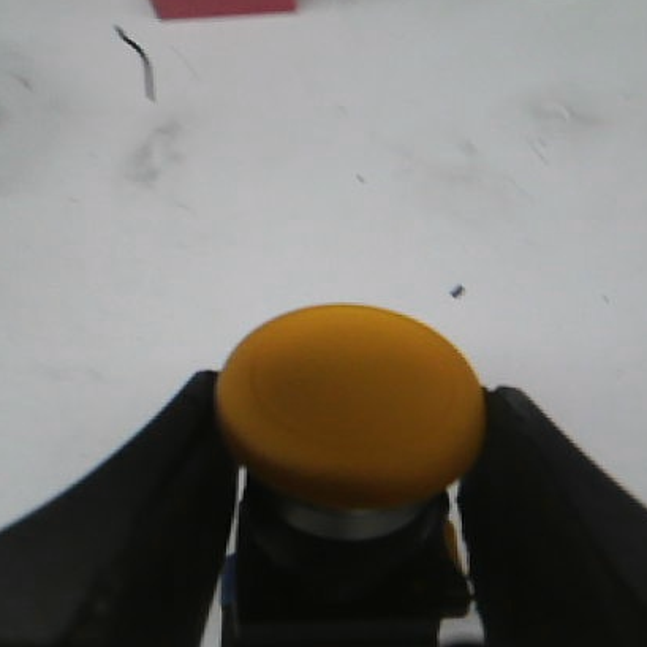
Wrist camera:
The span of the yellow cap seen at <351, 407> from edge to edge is 36mm.
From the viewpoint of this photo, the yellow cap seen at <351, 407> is 103mm away.
